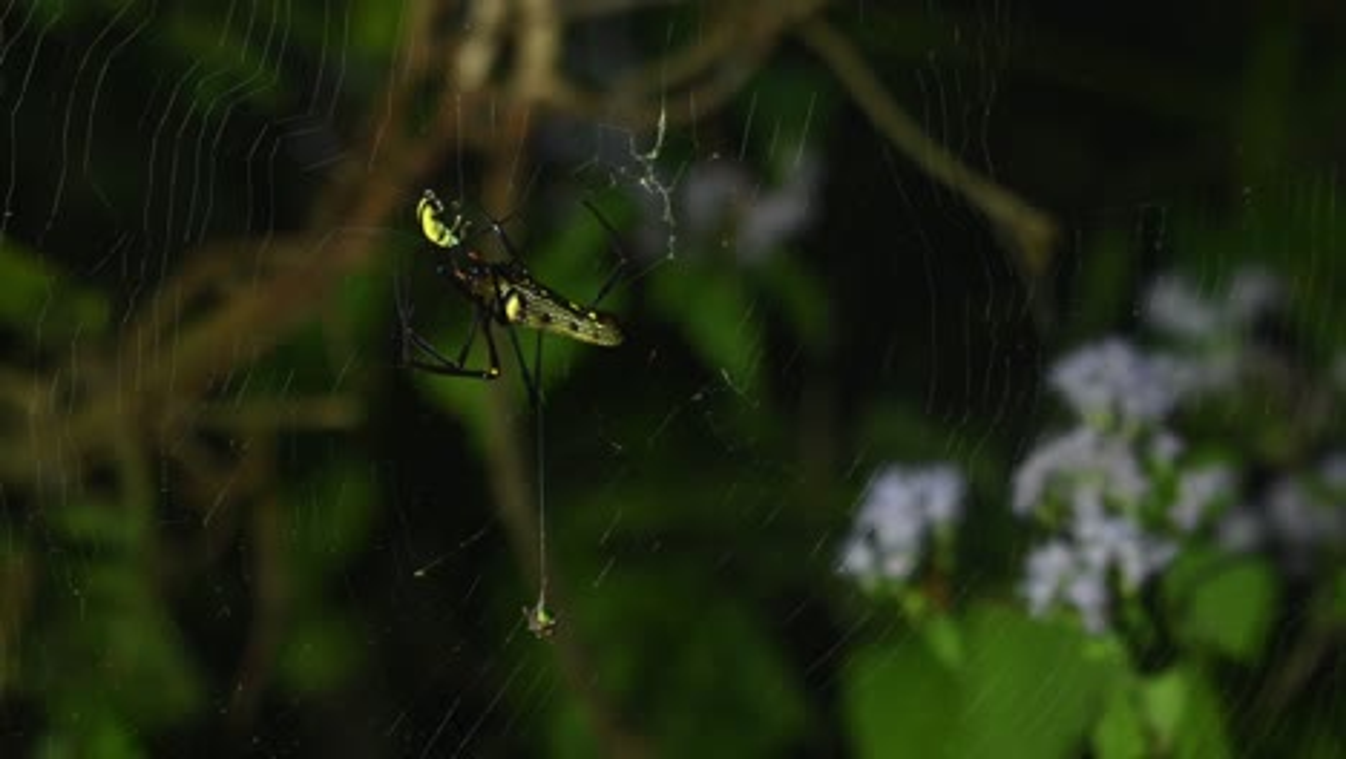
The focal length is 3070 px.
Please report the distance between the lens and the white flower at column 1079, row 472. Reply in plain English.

86.1 cm or so.

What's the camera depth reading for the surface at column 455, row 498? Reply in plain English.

The depth is 87.3 cm.

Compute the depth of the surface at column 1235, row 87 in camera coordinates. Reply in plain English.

118.4 cm, roughly.

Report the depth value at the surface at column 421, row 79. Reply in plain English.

Depth: 97.1 cm.

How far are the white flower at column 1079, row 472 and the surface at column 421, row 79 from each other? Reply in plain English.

25.4 cm or so.

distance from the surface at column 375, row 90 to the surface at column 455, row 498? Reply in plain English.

It comes to 17.3 cm.

